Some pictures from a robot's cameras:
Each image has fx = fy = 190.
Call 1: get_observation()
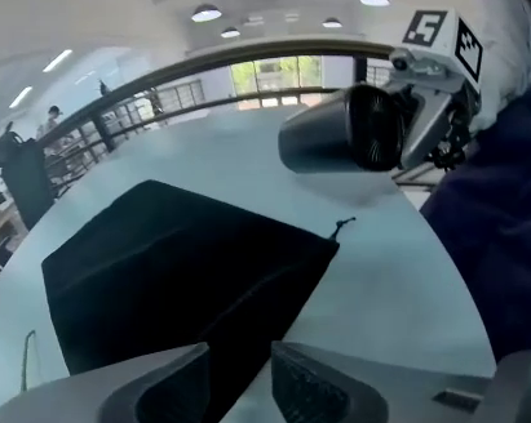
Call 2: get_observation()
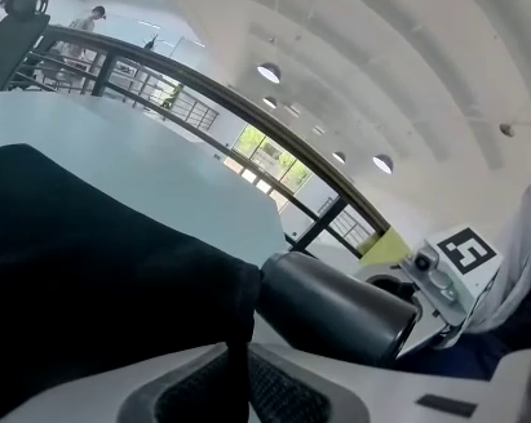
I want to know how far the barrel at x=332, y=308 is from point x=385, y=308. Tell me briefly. About 3.1 cm.
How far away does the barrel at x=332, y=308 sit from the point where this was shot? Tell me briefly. Somewhere near 10.7 cm.
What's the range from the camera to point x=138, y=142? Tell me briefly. 40.0 cm from the camera.
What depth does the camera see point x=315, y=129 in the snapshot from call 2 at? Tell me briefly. Estimated at 648.2 cm.
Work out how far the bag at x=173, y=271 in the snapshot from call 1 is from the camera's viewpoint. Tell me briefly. Roughly 16.3 cm from the viewpoint.
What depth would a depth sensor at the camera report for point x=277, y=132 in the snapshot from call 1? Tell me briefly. Roughly 48.3 cm.
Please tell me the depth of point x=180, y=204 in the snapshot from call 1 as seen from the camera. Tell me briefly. That's 25.7 cm.
